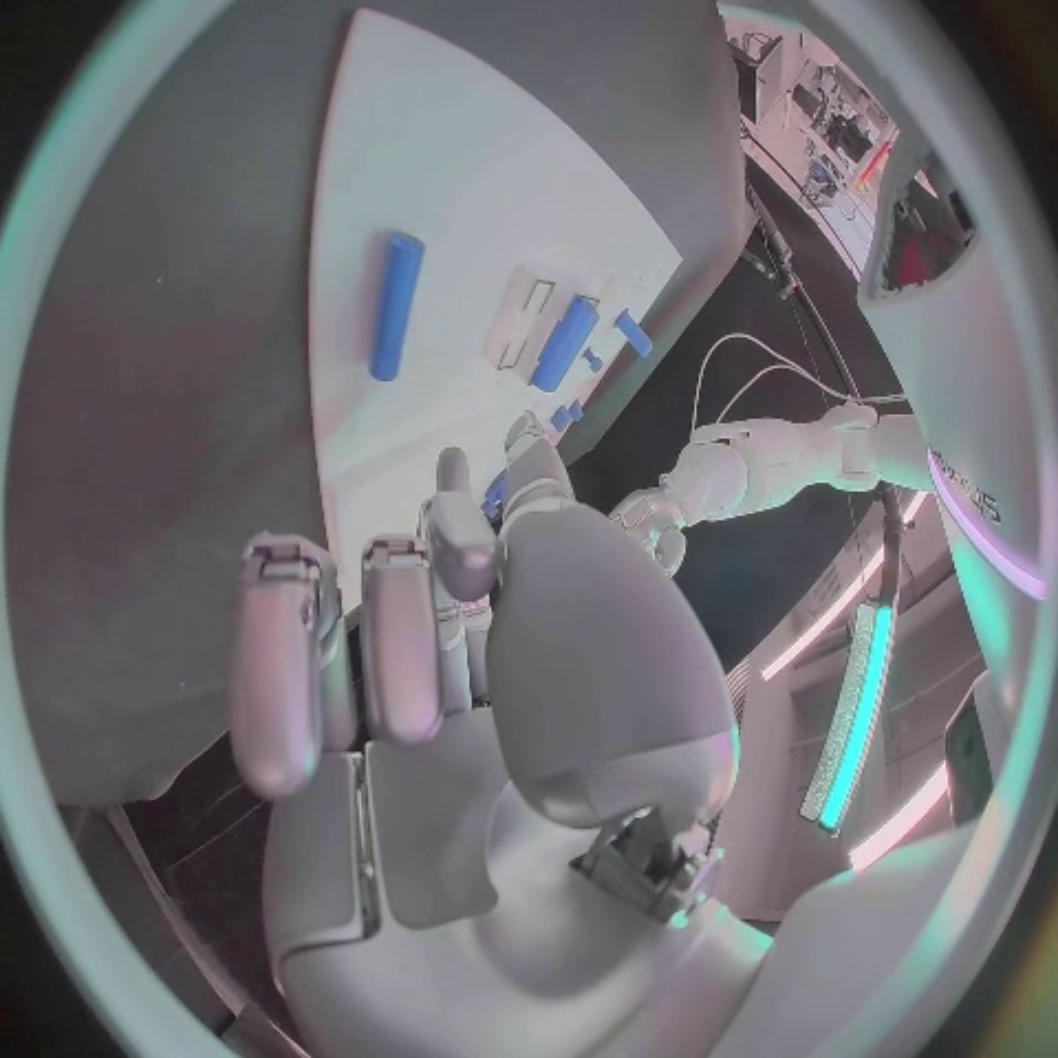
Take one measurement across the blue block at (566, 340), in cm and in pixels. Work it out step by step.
Real size ≈ 6.3 cm
Endpoints: (539, 386), (591, 299)
Size in the image = √((591 - 539)² + (386 - 299)²) = 101 px
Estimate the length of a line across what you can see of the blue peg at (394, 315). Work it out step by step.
Real size ≈ 4.9 cm
Endpoints: (385, 381), (406, 235)
Size in the image = √((406 - 385)² + (381 - 235)²) = 148 px
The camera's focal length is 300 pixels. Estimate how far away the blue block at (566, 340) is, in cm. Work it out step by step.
Distance = focal length × real size / size in the image = 300 × 6.3 / 101 = 18.7 cm
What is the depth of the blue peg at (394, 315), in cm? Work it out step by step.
Distance = focal length × real size / size in the image = 300 × 4.9 / 148 = 9.9 cm
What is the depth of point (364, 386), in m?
0.128
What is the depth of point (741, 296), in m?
0.510
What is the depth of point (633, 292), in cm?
25.3
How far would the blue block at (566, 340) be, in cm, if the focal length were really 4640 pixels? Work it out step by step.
Distance = focal length × real size / size in the image = 4640 × 6.3 / 101 = 289.4 cm
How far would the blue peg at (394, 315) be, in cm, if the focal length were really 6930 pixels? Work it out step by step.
Distance = focal length × real size / size in the image = 6930 × 4.9 / 148 = 229.4 cm
